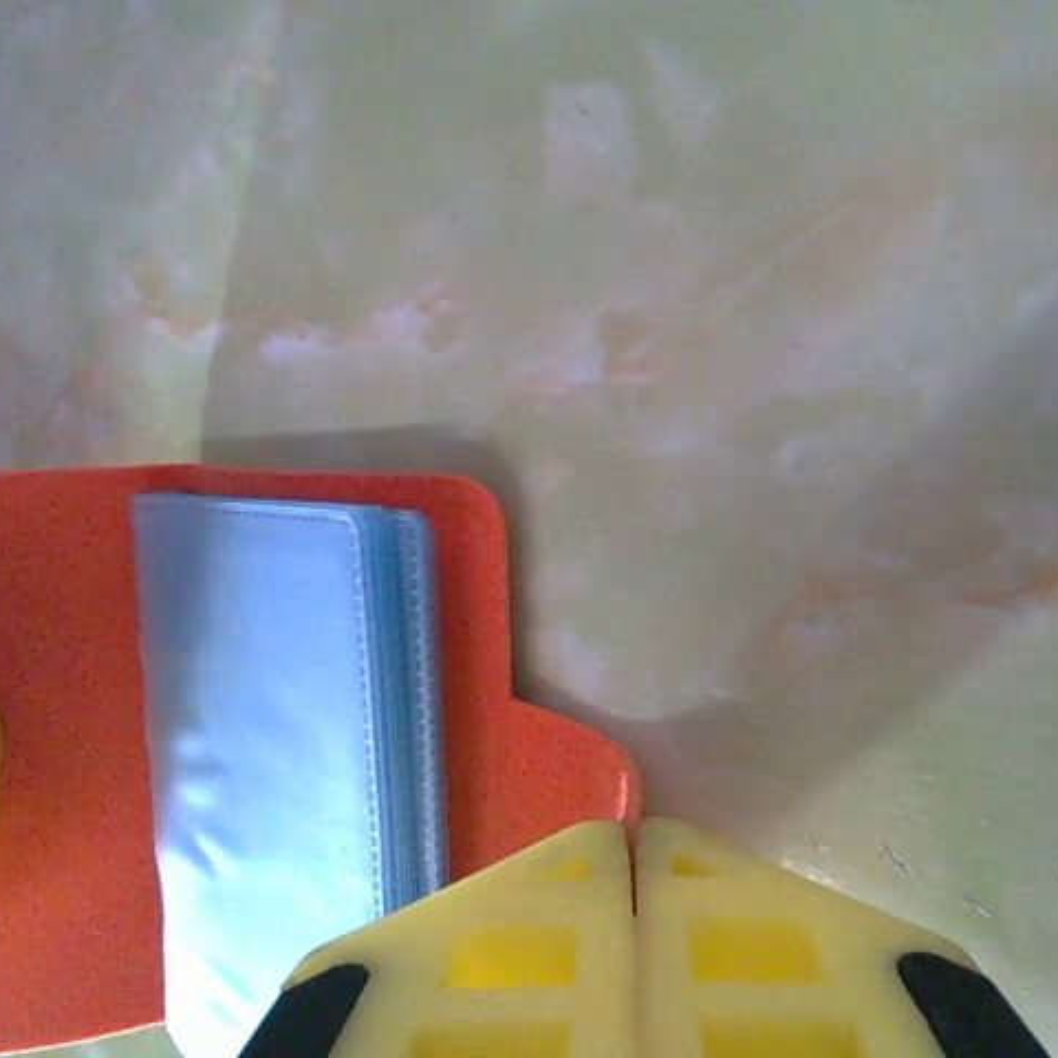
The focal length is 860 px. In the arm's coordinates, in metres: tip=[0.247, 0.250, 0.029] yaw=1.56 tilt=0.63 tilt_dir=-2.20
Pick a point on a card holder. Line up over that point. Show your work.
Card holder: at (289, 644)
Going straight down, the gripper lands at: (703, 809)
Error right in the picture ≈ -0.058 m
Error up in the picture ≈ 0.019 m
Picture right, in the arm's axes = (cos(yaw), sin(yaw)) = (cos(1.56), sin(1.56)) = (0.011, 1.000)
Picture up, in the arm's axes = (-sin(yaw), cos(yaw)) = (-1.000, 0.011)
Move = error right · picture right + error up · picture up = -0.058 · (0.011, 1.000) + 0.019 · (-1.000, 0.011) = (-0.020, -0.058) m
New position = tip + move = (0.247, 0.250) + (-0.020, -0.058) = (0.227, 0.192) m
Distance to move = √((-0.020)² + (-0.058)²) = 0.061 m
Lined up already (within 0.02 m)? 0.061 ≥ 0.02, so no
